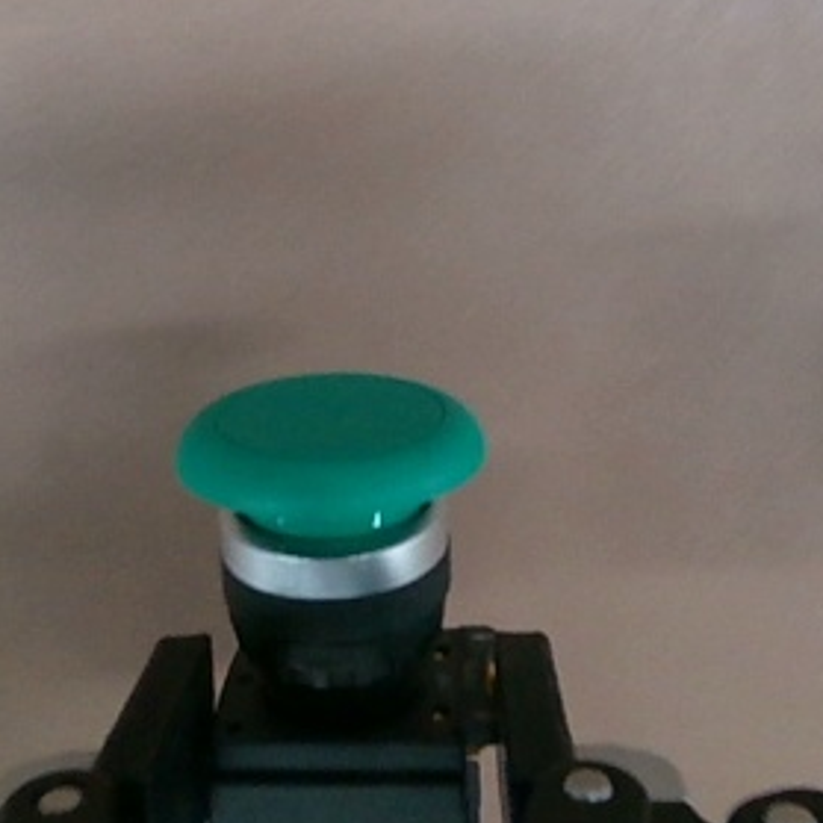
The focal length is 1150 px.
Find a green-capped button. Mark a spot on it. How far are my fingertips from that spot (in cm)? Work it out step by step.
Where the fingertips would meet: pixel (350, 694), depth ≈ 16.4 cm
Green-capped button: pixel (331, 458), depth ≈ 13.8 cm
Ahead = object depth - fingertip depth = 13.8 - 16.4 = -2.6 cm
Right of the fingertips ≈ -0.1 cm
Down from the fingertips ≈ -3.8 cm
Total distance = √(ahead² + right² + down²) = √((-2.6)² + (-0.1)² + (-3.8)²) = 4.6 cm
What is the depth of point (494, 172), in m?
0.240
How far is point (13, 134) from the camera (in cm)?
24.2
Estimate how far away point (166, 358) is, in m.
0.252
